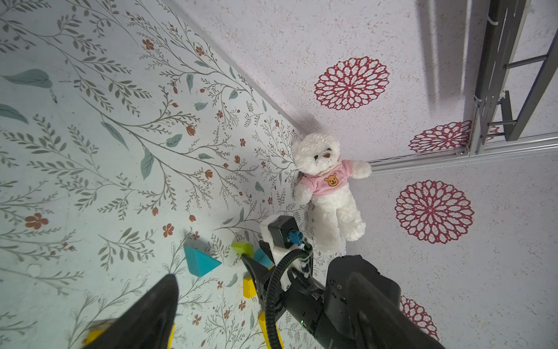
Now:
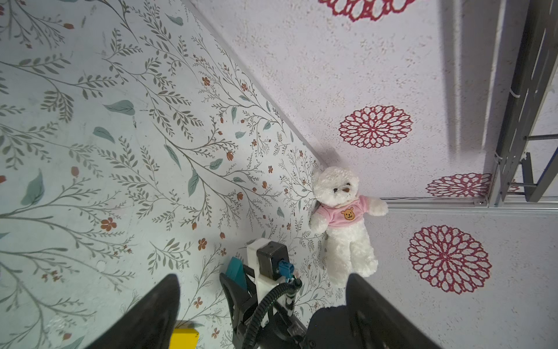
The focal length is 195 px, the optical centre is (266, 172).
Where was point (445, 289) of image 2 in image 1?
[432, 241]
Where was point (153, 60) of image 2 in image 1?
[69, 19]
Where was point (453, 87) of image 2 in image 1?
[429, 24]
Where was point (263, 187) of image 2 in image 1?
[236, 162]
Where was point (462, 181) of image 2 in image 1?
[443, 133]
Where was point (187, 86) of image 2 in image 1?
[123, 51]
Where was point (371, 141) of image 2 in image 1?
[350, 101]
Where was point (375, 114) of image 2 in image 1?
[349, 69]
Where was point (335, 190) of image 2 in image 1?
[315, 157]
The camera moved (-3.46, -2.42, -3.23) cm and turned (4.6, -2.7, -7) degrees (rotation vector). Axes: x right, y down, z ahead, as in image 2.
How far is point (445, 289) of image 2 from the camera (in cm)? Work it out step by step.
Match in image 1: (432, 241)
Lens distortion: small, but non-square pixels can throw off triangulation
Depth ≈ 65.7 cm
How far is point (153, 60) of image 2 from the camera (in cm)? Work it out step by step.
Match in image 1: (69, 19)
Lens distortion: small, but non-square pixels can throw off triangulation
Depth ≈ 28.6 cm
